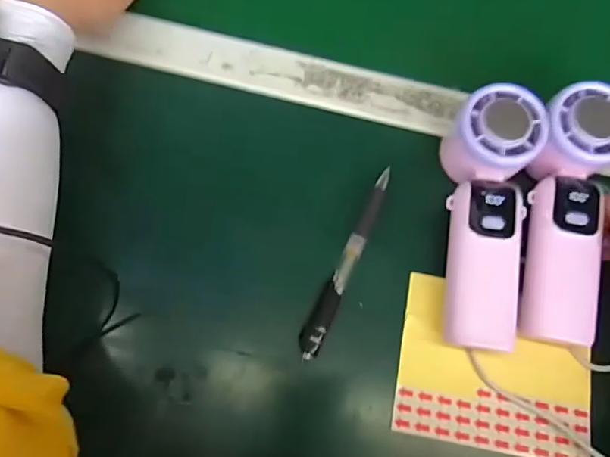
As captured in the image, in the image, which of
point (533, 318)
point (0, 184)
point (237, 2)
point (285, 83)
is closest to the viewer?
point (0, 184)

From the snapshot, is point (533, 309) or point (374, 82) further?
point (374, 82)

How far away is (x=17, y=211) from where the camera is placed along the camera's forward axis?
0.294m

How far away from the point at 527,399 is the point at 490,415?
0.026 meters

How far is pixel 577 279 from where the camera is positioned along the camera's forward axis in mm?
314

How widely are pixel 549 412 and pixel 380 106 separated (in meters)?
0.236

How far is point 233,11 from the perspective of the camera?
1.917 feet

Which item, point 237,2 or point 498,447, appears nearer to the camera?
point 498,447

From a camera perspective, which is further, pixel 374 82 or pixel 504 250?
pixel 374 82

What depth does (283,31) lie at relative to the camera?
611 mm

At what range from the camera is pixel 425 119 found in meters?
0.376

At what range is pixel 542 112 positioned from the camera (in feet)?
1.043

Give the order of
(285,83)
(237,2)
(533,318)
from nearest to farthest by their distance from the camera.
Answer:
(533,318)
(285,83)
(237,2)

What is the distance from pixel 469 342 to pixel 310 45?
1.458 feet

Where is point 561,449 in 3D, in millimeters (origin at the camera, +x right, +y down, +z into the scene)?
(154, 133, 306)

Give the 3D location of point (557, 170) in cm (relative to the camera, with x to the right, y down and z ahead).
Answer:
(16.6, -3.8, 33.5)

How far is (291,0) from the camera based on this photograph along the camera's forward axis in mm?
602

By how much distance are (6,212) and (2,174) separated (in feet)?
0.073

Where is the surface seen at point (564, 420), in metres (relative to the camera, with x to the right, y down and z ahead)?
(0.158, 0.117, 0.310)

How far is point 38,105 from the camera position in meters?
0.297

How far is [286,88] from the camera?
1.249ft

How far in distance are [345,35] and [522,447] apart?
495 mm

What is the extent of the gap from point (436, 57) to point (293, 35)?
17.8cm
